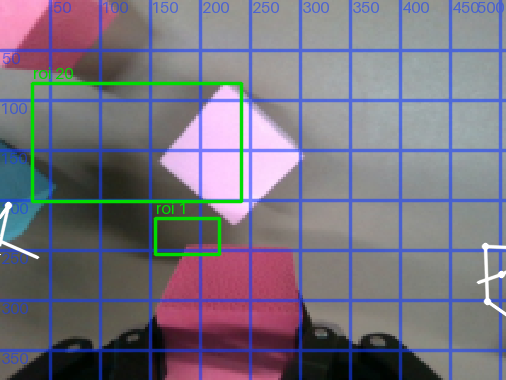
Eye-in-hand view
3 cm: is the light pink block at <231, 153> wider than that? yes
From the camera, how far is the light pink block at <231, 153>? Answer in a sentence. Looking through the camera, the light pink block at <231, 153> is about 17.5 cm away.
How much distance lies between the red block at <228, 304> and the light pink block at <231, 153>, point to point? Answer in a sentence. The Euclidean distance from the red block at <228, 304> to the light pink block at <231, 153> measures 8.4 cm.
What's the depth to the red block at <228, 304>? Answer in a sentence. The photo places the red block at <228, 304> at a depth of 12.5 cm.
